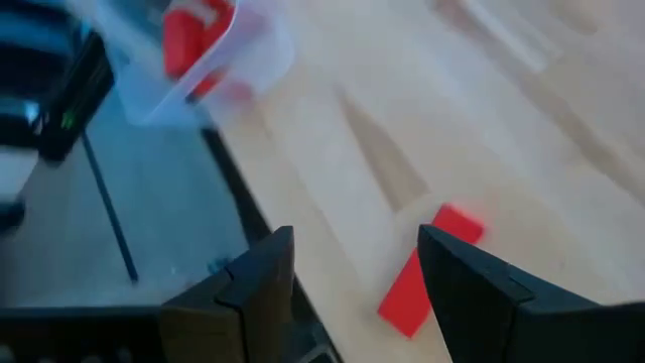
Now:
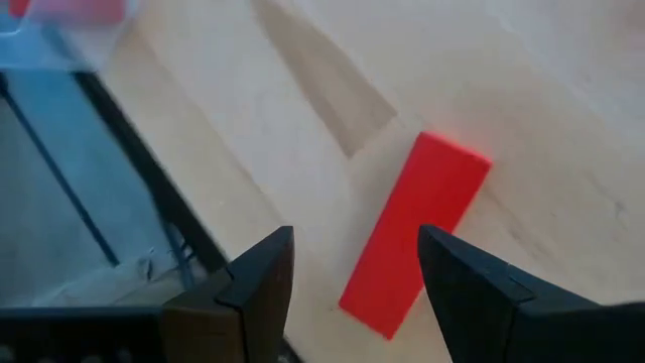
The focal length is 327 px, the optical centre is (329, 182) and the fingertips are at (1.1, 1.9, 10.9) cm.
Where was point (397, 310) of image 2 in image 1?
[418, 316]
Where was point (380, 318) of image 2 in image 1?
[406, 321]
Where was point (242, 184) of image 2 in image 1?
[315, 219]
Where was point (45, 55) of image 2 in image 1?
[184, 117]
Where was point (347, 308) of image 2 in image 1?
[382, 314]
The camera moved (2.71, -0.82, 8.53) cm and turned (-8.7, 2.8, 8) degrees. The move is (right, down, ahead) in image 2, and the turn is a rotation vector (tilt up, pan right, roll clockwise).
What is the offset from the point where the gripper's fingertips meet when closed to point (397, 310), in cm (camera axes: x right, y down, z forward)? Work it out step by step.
Same point in image 1: (418, 316)
Lens distortion: small
With the camera's turn undone = (418, 316) rotated by (8.7, -2.8, -8) degrees = (411, 248)
Shift in y = 248 - 310 = -62 px
Pixels from centre = 248 - 182 = 66 px
Depth = (focal length * move down - pixels from centre * move ahead) / shift = (327 * (-0.82) - 66 * 8.53) / (-62) = (-268.14 - 562.98) / (-62) = -831.12 / (-62) = 13.4 cm
Right of the camera = (x - centre x) * depth / focal length = (397 - 329) * 13.4 / 327 = 2.8 cm
Down from the camera = (y - centre y) * depth / focal length = (310 - 182) * 13.4 / 327 = 5.2 cm
Offset = (right, down, depth) - fingertips = (2.8, 5.2, 13.4) - (1.1, 1.9, 10.9) = (1.7, 3.3, 2.5) cm
Between the fingers? no
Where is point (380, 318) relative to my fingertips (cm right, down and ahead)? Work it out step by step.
Same point in image 1: (406, 321)
Lens distortion: small
With the camera's turn undone = (406, 321) rotated by (8.7, -2.8, -8) degrees = (400, 254)
Shift in y = 254 - 318 = -64 px
Pixels from centre = 254 - 182 = 72 px
Depth = (focal length * move down - pixels from centre * move ahead) / shift = (327 * (-0.82) - 72 * 8.53) / (-64) = (-268.14 - 614.16) / (-64) = -882.3 / (-64) = 13.8 cm
Right of the camera = (x - centre x) * depth / focal length = (380 - 329) * 13.8 / 327 = 2.2 cm
Down from the camera = (y - centre y) * depth / focal length = (318 - 182) * 13.8 / 327 = 5.7 cm
Offset = (right, down, depth) - fingertips = (2.2, 5.7, 13.8) - (1.1, 1.9, 10.9) = (1.1, 3.8, 2.9) cm
Between the fingers? no
